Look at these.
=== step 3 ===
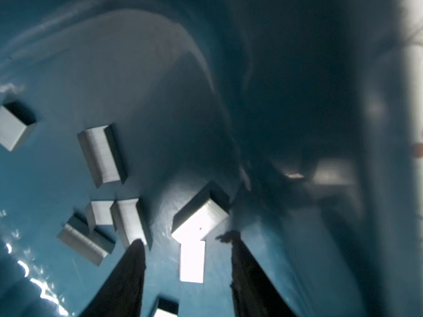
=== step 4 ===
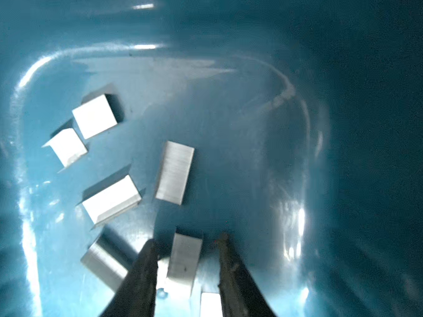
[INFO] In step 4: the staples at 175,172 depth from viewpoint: 3.7 inches
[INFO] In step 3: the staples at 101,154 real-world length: 1.0 inches
